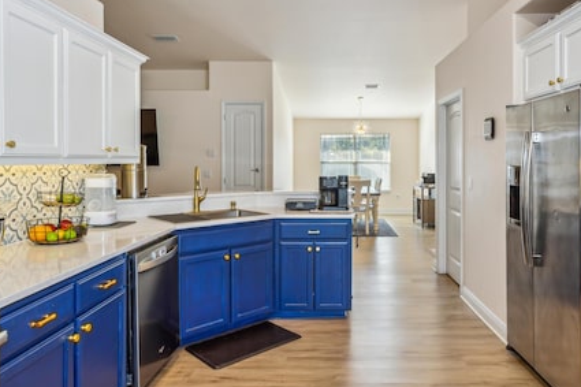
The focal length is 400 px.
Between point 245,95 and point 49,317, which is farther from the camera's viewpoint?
point 245,95

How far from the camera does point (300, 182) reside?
1048 cm

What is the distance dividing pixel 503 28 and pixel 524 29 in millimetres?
188

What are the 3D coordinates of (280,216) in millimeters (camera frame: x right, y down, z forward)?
(-67, 187, 3456)

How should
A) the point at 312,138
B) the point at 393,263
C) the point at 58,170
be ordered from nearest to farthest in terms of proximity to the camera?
the point at 58,170, the point at 393,263, the point at 312,138

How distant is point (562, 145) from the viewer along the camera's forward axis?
2.02 metres

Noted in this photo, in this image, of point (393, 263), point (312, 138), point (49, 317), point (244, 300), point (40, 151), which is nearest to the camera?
point (49, 317)

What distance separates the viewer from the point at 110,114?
9.23ft

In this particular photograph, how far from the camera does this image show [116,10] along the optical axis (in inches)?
190

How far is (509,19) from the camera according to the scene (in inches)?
107

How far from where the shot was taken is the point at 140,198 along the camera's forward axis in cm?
343

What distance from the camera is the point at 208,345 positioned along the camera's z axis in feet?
10.2

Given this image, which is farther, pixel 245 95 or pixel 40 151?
pixel 245 95

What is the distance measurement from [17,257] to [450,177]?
404 cm

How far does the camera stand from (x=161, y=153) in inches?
243

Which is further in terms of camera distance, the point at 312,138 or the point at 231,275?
the point at 312,138

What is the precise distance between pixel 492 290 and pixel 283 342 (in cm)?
171

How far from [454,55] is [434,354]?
9.54 feet

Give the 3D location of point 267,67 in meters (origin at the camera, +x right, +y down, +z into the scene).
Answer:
(-0.34, -1.93, 6.05)

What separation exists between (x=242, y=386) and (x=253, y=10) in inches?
159

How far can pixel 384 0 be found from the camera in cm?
438

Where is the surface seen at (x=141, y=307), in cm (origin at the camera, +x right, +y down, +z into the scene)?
(-84, 64, 247)

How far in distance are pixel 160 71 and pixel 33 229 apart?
4583 mm
